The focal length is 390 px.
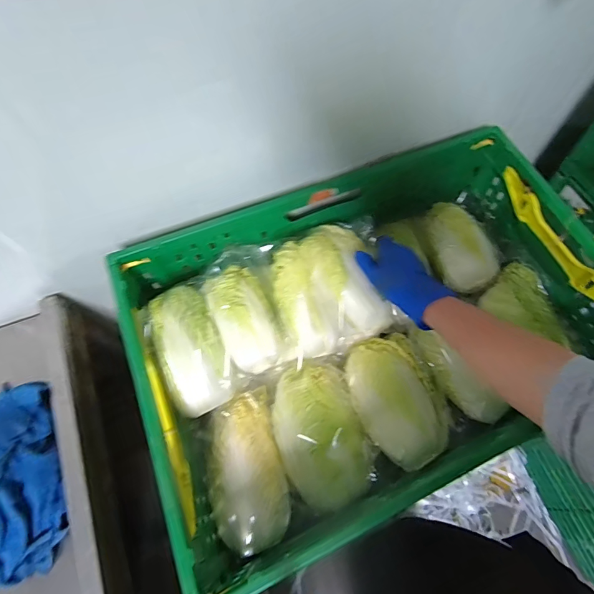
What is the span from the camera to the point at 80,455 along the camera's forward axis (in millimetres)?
504

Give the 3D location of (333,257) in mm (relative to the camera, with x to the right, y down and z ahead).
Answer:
(53, -57, 549)

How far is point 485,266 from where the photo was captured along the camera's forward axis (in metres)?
0.632

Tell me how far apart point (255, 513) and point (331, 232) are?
1.274ft

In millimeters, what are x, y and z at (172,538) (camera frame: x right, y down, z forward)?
(-112, 221, 378)

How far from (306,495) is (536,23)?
686 mm

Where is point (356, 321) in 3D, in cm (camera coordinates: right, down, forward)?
(8.6, 3.5, 54.8)

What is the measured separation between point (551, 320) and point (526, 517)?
1.045m

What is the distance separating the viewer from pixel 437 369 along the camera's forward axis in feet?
1.844

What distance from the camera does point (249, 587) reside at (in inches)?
14.00

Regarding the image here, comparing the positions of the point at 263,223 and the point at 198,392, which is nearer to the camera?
the point at 198,392

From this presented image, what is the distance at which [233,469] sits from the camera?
507 mm

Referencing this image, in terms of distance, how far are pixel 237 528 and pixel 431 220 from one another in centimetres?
56.1

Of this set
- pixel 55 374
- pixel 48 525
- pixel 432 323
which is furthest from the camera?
pixel 55 374

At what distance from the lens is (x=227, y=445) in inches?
20.47

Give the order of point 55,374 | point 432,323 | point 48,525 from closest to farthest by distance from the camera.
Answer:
point 432,323
point 48,525
point 55,374

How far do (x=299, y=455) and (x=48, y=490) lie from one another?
0.292 metres

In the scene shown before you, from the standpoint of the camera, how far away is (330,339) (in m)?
0.531

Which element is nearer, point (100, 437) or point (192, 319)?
point (192, 319)

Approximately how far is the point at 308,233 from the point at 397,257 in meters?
0.147

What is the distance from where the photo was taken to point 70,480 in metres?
0.493

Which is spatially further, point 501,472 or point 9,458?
point 501,472

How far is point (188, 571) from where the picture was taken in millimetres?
365
